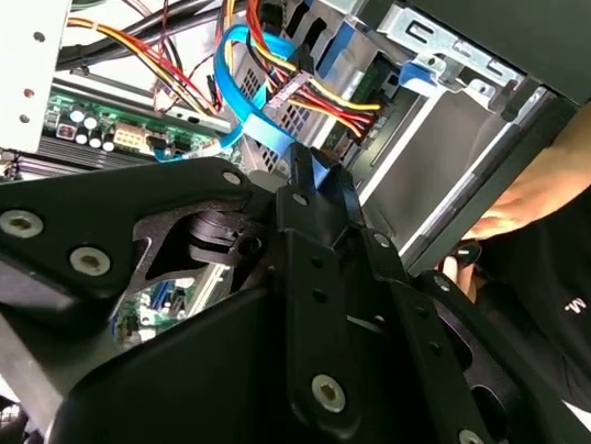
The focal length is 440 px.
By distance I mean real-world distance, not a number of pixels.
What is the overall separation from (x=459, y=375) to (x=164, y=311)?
423 millimetres

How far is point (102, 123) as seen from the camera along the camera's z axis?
30.7cm

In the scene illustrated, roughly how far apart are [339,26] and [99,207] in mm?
179

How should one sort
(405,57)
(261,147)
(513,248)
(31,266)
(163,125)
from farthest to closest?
(513,248)
(163,125)
(261,147)
(405,57)
(31,266)

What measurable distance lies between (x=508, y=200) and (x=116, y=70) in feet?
1.333

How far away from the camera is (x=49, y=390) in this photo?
61 mm

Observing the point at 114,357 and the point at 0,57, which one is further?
the point at 0,57

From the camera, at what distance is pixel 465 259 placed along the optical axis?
20.60 inches

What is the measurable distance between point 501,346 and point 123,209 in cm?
9.3

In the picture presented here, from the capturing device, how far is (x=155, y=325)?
0.479 m

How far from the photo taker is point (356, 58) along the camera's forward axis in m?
0.201

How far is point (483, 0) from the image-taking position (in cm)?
15.9

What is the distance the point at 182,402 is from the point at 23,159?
12.10 inches

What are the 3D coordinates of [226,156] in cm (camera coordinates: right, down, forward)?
(-5.7, -5.4, 35.8)

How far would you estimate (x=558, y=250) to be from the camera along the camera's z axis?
62.6 cm

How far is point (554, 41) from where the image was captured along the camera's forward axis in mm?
181

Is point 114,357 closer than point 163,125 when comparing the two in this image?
Yes

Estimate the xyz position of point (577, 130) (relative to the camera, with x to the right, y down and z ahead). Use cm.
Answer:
(32.9, -10.7, 50.8)

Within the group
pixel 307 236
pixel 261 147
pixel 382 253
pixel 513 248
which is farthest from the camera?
pixel 513 248

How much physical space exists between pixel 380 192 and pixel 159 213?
247 mm

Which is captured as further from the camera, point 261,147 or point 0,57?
point 261,147

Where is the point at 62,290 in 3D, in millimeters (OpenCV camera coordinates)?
(-34, 10, 63)

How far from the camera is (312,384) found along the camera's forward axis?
66 millimetres
